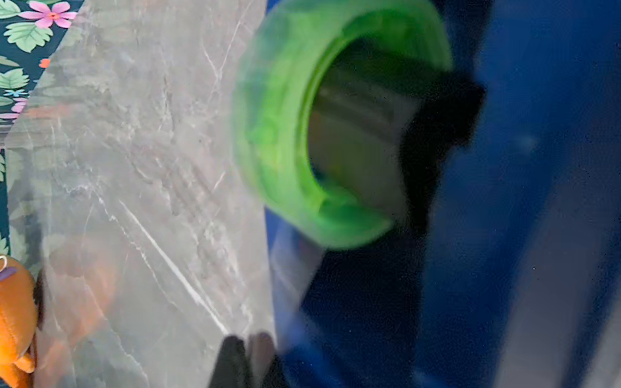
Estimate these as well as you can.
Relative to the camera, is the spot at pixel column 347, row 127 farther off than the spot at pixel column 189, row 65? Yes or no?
no
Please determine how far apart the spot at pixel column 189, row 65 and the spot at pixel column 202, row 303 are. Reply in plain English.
About 12.2 cm apart.
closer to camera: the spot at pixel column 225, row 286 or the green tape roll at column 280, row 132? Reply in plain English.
Going with the green tape roll at column 280, row 132.
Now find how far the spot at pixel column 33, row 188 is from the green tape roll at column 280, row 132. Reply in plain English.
Around 61.3 cm.
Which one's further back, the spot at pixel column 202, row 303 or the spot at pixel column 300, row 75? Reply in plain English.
The spot at pixel column 202, row 303 is further.
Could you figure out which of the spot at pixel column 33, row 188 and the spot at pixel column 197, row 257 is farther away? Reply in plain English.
The spot at pixel column 33, row 188 sits farther back.
